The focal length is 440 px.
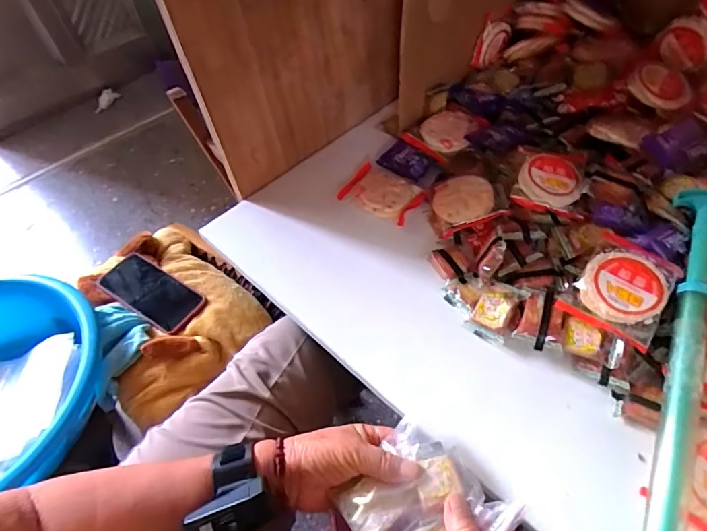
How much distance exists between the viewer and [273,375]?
1.656 feet

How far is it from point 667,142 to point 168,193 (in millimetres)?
1220

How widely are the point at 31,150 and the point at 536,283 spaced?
6.383ft

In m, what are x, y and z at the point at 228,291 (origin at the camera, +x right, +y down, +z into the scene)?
(-0.187, 0.039, 0.663)

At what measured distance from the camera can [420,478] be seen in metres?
0.39

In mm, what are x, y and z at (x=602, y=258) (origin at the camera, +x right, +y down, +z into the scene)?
(271, -8, 483)

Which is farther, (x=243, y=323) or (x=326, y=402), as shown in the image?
(x=243, y=323)

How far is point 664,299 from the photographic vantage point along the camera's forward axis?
453 mm

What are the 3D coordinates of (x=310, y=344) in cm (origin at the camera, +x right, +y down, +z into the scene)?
(-5.1, 9.5, 53.3)

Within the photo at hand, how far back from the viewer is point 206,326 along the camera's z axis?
63.2 centimetres

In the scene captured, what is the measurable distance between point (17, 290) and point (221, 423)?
16.40 inches

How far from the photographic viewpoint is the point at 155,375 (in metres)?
0.57

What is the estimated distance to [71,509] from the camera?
0.35 m

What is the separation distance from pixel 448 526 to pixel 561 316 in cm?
24.7

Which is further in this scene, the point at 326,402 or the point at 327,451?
the point at 326,402

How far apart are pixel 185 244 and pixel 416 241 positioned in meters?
0.40

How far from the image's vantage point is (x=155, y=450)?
45.8cm

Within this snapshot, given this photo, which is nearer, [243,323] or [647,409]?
[647,409]

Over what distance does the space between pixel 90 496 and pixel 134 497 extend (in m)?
0.03

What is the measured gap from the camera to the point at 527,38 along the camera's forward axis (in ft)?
2.39

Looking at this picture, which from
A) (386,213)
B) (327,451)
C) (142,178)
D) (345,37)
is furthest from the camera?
(142,178)

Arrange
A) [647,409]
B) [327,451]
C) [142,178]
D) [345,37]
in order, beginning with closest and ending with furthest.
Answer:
[327,451] < [647,409] < [345,37] < [142,178]
